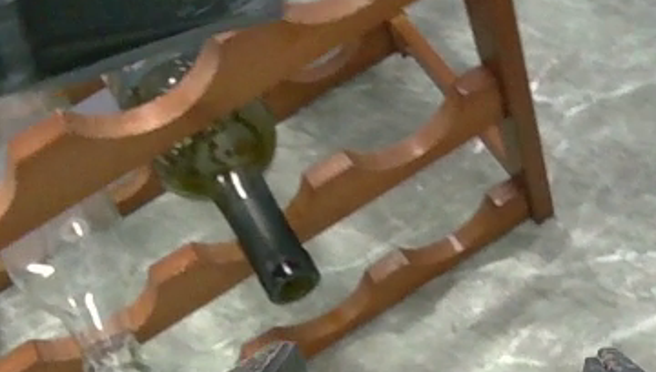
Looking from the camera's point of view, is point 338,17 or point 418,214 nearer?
point 338,17

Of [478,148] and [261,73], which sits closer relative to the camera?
[261,73]

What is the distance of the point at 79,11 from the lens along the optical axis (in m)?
0.219

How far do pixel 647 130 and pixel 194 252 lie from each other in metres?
0.335

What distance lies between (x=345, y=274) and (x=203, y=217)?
129 millimetres

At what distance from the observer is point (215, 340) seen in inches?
22.98

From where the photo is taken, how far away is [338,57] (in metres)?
0.671

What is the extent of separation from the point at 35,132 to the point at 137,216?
32.4 cm

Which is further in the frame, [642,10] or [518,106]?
[642,10]

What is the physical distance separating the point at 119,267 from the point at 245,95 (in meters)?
0.142

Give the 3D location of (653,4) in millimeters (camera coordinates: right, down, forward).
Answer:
(263, -148, 621)

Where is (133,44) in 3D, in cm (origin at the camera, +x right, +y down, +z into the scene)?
(-5.0, -3.7, 22.7)

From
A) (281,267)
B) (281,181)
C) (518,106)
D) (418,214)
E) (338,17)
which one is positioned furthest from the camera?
(281,181)

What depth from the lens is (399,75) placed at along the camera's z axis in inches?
26.26

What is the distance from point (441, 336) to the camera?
0.522 metres

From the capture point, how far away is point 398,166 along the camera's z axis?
0.447 m

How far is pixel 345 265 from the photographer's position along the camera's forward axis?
58.2 cm

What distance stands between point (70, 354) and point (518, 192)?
11.38 inches

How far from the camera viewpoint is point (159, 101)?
371mm

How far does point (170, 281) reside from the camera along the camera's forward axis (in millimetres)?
434

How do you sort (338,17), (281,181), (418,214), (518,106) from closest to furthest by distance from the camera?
(338,17) < (518,106) < (418,214) < (281,181)

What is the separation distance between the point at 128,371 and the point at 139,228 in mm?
257

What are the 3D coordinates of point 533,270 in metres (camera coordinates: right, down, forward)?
(0.140, 0.058, 0.526)
